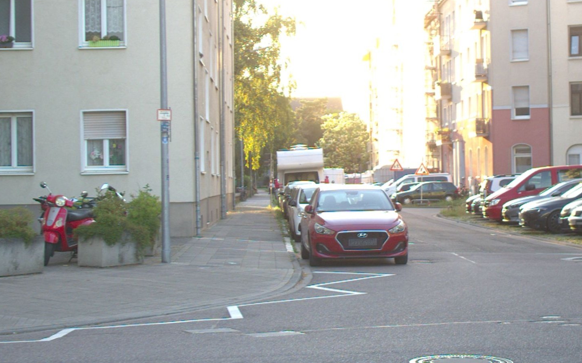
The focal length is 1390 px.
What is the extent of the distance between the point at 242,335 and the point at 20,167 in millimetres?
20756

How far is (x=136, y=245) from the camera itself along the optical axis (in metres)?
23.2

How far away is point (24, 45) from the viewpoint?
3456 cm

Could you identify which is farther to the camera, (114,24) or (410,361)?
(114,24)

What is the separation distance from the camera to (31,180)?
114ft

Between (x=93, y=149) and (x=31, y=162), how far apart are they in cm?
165

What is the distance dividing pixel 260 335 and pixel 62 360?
2.78 metres

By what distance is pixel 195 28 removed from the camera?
113ft

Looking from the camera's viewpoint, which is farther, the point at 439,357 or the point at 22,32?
the point at 22,32

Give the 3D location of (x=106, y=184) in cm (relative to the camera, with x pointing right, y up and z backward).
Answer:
(-456, -8, -3437)

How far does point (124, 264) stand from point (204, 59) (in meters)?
12.4

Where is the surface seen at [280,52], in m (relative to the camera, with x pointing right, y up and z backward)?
(-0.60, 7.11, -76.80)

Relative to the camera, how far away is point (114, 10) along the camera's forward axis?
3469 centimetres

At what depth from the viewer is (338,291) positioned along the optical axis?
21071 mm

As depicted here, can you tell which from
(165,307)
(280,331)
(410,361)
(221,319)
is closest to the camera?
(410,361)

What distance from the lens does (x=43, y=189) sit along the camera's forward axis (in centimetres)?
3436

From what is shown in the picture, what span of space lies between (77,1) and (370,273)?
513 inches

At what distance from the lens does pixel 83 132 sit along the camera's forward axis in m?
34.4

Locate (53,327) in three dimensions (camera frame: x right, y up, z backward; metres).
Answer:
(-2.80, -1.72, -16.39)

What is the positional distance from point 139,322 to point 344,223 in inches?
329

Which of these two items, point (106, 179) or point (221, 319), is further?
point (106, 179)

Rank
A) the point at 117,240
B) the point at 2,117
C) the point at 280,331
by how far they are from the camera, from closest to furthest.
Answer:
the point at 280,331 → the point at 117,240 → the point at 2,117

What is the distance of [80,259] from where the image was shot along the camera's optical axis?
77.4 ft
